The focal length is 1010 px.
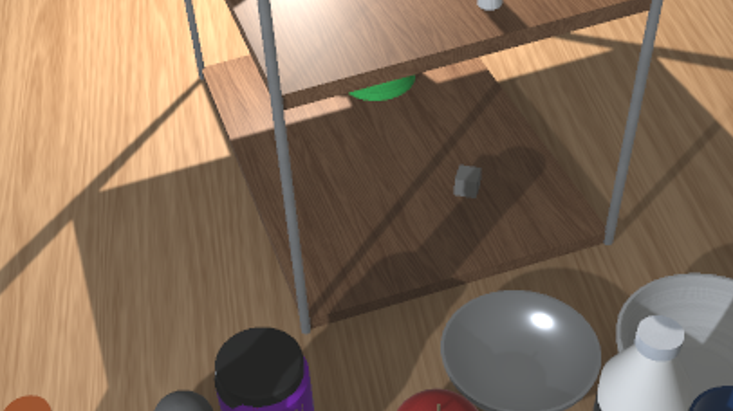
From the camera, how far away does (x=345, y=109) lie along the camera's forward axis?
1.194 metres

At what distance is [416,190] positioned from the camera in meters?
1.094

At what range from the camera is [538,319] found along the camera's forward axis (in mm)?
961

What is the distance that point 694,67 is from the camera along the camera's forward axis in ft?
4.072

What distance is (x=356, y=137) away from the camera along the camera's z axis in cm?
115.8

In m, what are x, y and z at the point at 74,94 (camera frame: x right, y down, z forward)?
(-0.371, -0.143, 1.265)

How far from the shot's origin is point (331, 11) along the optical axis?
0.854 metres

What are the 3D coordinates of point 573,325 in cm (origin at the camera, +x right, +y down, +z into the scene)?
(18.5, 10.9, 94.2)

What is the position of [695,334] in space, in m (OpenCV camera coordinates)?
(0.295, 0.118, 0.957)

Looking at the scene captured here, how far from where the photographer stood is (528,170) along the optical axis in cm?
110.8

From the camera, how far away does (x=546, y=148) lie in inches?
44.53

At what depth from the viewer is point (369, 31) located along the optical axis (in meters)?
0.831
